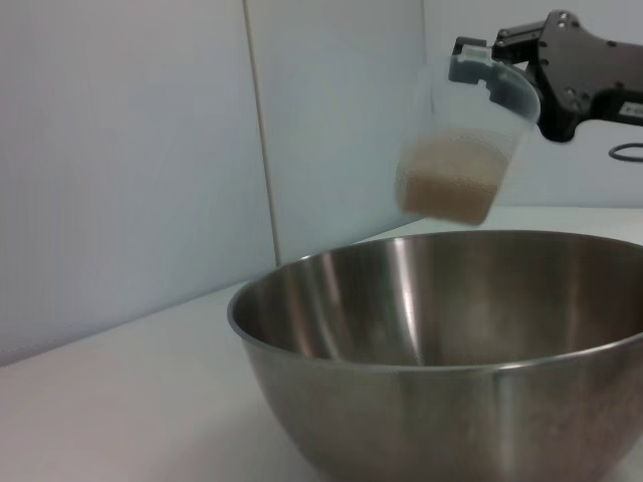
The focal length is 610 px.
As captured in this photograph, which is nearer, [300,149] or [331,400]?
[331,400]

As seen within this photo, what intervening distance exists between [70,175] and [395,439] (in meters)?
0.450

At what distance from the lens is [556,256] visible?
0.373 meters

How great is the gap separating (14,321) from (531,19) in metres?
0.746

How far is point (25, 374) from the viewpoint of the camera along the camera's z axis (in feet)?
1.672

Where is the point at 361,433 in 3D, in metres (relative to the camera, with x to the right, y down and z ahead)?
(0.018, 0.073, 0.236)

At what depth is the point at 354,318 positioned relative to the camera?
402mm

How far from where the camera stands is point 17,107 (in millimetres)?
535

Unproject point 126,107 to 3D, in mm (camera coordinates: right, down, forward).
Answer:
(-185, -134, 606)

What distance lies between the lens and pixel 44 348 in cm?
56.8

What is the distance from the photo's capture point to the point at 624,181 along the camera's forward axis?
83.0 cm

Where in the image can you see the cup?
[466,121]

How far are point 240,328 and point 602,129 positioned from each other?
0.723m

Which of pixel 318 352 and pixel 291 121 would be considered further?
pixel 291 121

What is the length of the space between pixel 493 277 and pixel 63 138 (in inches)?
15.82

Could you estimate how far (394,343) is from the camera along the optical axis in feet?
1.327

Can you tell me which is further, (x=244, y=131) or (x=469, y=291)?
(x=244, y=131)

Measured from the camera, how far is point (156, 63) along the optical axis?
0.625m

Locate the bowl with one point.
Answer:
(441, 341)
